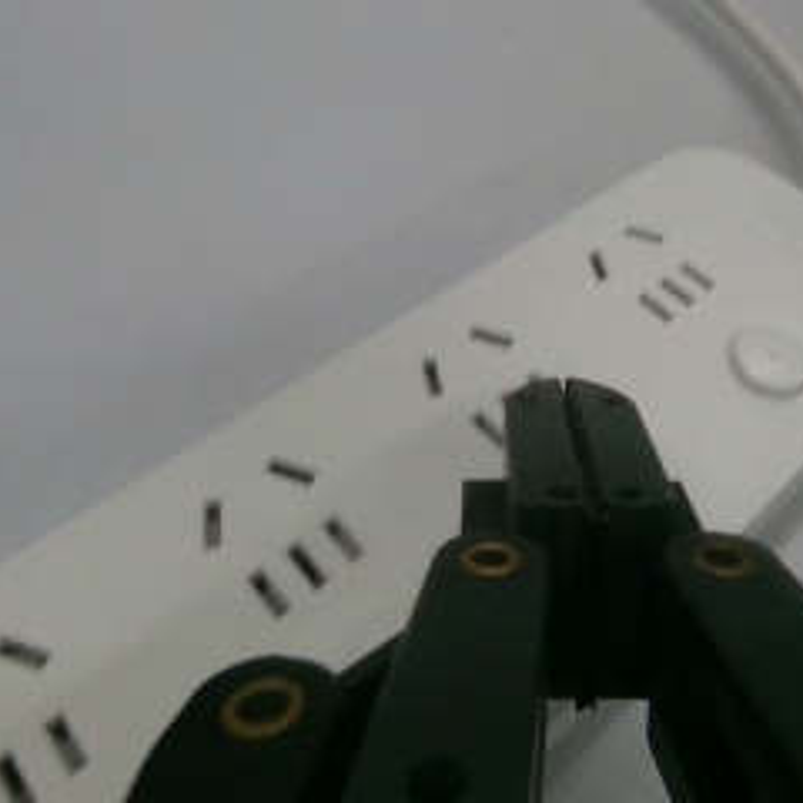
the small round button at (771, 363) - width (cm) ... 1.4
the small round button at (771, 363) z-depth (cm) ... 12.8
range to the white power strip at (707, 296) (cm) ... 13.8
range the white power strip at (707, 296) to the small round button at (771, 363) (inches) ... 0.7
